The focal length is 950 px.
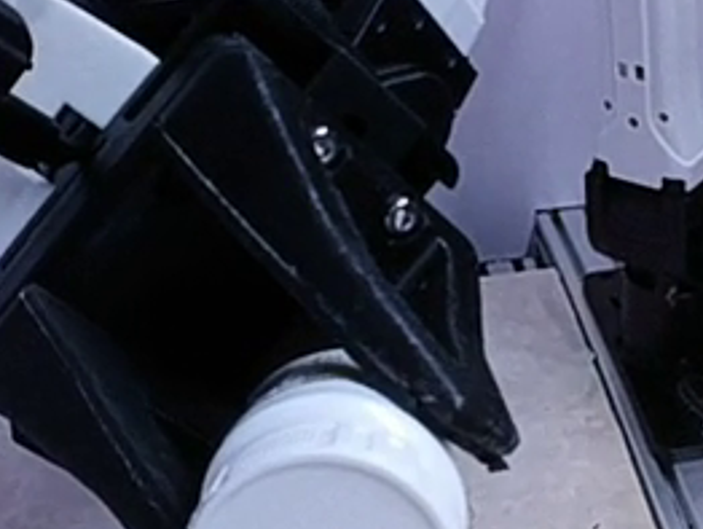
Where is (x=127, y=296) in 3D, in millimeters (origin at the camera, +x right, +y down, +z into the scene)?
(-39, 6, 164)

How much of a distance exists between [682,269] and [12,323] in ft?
1.431

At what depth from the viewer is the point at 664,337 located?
0.557 meters

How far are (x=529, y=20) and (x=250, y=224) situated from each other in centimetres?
62.3

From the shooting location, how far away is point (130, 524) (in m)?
0.143

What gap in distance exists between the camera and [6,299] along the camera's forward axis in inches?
6.28

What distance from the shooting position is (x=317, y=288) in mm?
129

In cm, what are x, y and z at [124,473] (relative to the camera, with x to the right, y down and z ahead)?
(-3.5, 3.3, 14.2)

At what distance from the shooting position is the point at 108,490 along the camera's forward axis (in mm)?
144

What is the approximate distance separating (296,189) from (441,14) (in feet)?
0.581

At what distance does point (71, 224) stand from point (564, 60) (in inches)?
24.94

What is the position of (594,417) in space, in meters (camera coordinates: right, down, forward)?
(0.148, 0.094, 0.563)

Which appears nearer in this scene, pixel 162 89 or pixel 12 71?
pixel 12 71

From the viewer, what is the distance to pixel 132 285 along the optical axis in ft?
0.536

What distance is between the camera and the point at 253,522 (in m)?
0.093

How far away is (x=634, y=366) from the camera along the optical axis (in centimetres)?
58.1

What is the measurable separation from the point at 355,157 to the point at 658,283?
423mm

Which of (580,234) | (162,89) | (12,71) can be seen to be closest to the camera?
(12,71)

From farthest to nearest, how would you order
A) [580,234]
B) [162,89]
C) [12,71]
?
[580,234]
[162,89]
[12,71]

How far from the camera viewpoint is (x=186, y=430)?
0.532ft

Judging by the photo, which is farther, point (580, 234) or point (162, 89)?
point (580, 234)

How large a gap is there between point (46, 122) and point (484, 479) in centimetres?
41.0
